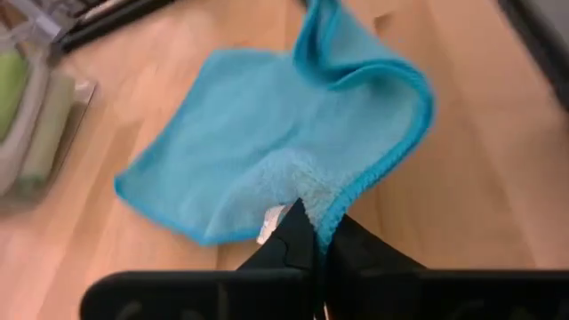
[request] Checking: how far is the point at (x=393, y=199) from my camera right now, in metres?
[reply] 0.185 metres
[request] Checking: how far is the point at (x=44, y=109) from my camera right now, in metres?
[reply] 0.390 metres
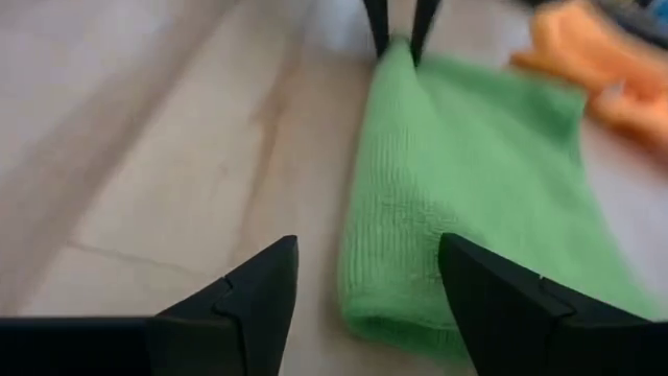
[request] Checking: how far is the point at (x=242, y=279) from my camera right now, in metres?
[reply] 0.073 metres
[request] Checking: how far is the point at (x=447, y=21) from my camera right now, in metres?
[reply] 0.347 metres
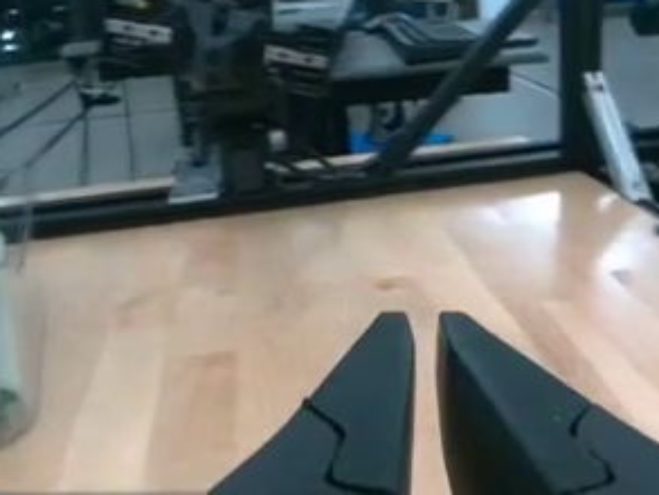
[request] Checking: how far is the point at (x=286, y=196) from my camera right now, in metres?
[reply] 0.747 metres
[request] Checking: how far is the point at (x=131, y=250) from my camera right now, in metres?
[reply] 0.679 metres
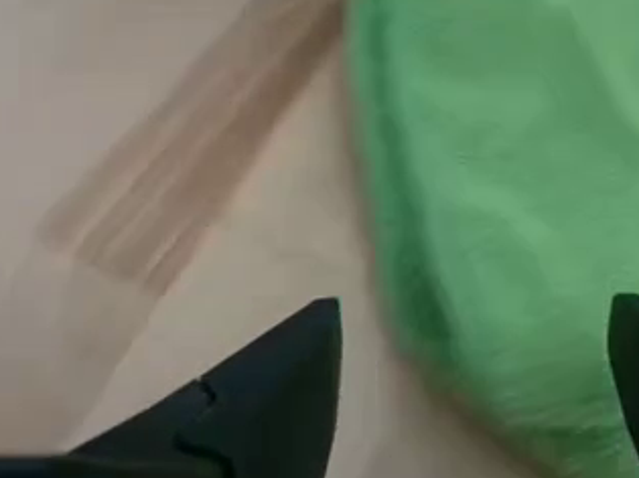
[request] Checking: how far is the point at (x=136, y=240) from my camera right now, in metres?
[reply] 0.134 metres
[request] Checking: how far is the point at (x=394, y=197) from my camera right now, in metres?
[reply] 0.146 metres
